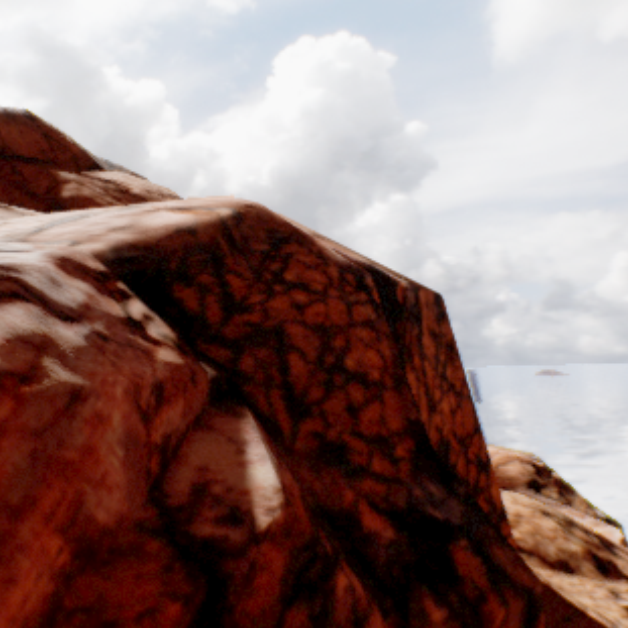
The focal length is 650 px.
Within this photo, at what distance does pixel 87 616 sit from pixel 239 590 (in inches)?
41.2

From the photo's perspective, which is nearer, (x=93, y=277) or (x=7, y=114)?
(x=93, y=277)

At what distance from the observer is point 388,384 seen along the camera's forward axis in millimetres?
7620

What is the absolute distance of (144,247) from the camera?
7174 mm

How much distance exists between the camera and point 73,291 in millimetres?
5353

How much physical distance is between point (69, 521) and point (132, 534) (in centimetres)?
65

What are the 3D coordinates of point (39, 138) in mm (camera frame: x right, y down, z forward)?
(-10139, -6483, 21986)

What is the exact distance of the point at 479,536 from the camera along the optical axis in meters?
7.09

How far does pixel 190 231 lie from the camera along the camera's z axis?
25.4 ft

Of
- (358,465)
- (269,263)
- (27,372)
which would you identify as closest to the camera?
(27,372)

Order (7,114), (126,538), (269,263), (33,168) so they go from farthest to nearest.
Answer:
(7,114) → (33,168) → (269,263) → (126,538)

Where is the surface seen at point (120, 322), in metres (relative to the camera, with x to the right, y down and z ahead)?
(-1.71, 0.07, 5.49)

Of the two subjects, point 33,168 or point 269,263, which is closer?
point 269,263

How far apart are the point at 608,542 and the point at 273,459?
15593mm

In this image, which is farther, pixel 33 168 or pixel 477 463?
pixel 33 168

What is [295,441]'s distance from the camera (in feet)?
20.8

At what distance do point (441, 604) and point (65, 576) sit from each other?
3.56 m

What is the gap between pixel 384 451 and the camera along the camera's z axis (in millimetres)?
6956

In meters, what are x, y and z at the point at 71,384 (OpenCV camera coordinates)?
(-1.53, 0.44, 3.92)

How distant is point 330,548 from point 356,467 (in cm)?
132

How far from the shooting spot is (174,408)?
17.1ft

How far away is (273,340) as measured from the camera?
698 centimetres

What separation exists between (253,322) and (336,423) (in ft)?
4.38
